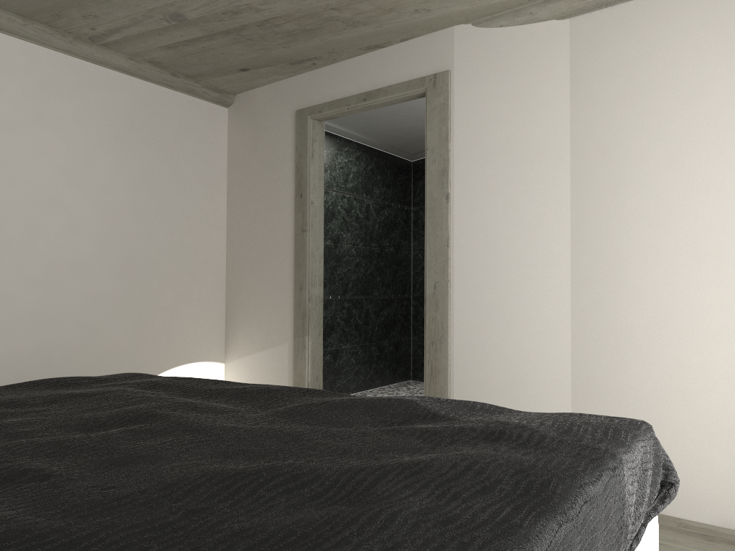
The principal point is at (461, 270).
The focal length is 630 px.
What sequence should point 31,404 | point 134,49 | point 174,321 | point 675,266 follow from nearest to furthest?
point 31,404 < point 675,266 < point 134,49 < point 174,321

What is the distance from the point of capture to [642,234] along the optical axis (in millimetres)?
3288

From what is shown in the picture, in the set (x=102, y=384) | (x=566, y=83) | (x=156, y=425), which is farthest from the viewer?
(x=566, y=83)

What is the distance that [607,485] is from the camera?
4.06 ft

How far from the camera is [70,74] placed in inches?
164

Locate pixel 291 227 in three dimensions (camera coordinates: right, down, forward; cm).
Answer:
(-131, -33, 482)

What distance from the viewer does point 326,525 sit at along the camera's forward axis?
0.92 metres

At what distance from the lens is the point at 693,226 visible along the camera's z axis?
313cm

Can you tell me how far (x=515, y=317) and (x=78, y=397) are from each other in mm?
2271

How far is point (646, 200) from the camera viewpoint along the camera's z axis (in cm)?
328

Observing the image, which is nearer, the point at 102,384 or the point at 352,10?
the point at 102,384

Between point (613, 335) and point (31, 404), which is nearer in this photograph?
point (31, 404)

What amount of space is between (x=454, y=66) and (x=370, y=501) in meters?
3.32

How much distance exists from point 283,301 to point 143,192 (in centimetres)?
129

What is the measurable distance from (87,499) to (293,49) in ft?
12.5

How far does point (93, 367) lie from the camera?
4.28 m

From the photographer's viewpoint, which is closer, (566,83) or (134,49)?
(566,83)

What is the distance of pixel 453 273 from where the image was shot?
3.86m

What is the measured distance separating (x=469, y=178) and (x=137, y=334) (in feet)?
8.94

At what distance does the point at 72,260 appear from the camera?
416 cm

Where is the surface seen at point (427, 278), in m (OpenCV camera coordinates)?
(-0.22, 0.05, 3.97)

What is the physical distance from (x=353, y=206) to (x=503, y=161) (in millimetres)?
3510

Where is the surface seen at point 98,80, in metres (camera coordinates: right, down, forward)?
(-2.51, -1.32, 4.34)
